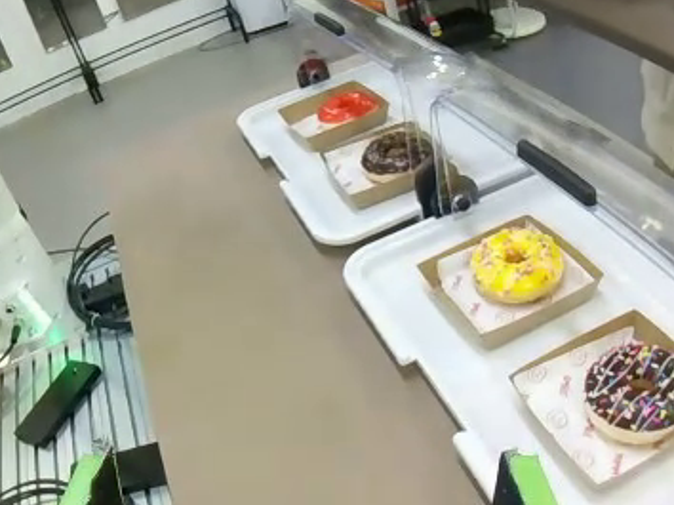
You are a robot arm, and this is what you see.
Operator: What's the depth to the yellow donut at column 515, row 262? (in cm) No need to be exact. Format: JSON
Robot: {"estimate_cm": 68}
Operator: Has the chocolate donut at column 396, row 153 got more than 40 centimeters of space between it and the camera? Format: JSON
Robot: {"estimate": true}
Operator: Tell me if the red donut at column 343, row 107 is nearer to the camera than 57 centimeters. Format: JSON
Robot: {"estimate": false}
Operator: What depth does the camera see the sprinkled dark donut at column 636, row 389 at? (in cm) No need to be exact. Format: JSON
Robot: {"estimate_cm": 51}
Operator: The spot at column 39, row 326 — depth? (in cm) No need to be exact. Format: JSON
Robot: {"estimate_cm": 103}
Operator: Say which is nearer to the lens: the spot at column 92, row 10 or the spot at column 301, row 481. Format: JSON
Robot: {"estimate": "spot at column 301, row 481"}
